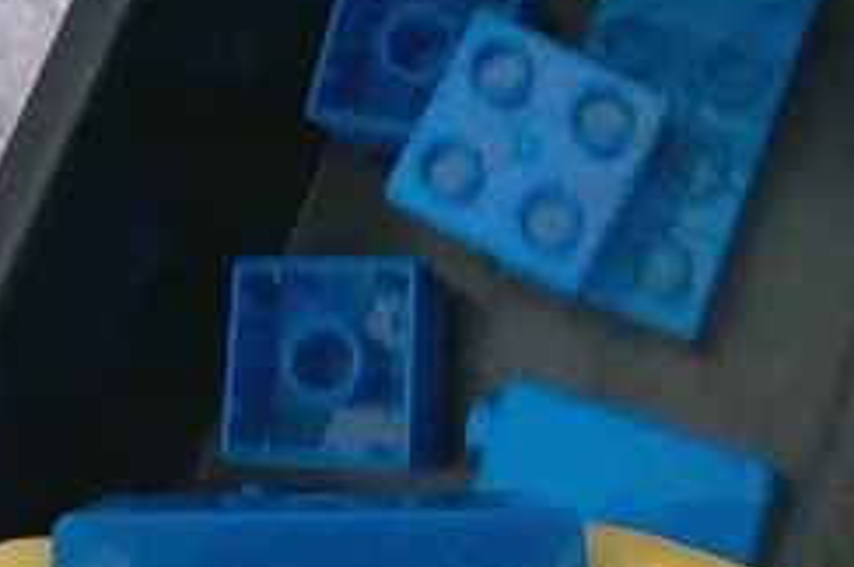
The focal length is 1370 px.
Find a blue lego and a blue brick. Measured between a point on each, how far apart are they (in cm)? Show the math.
Blue lego: pixel (404, 15), depth ≈ 22.9 cm
Blue brick: pixel (334, 334), depth ≈ 21.9 cm
Offset in the image plane ≈ 5.3 cm
Depth offset = 22.9 − 21.9 = 1.0 cm
Distance = √(offset in the image plane² + depth offset²) = √(5.3² + 1.0²) = 5.4 cm
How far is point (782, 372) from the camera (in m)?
0.21
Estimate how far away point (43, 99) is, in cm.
18.7
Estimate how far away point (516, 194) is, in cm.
19.5
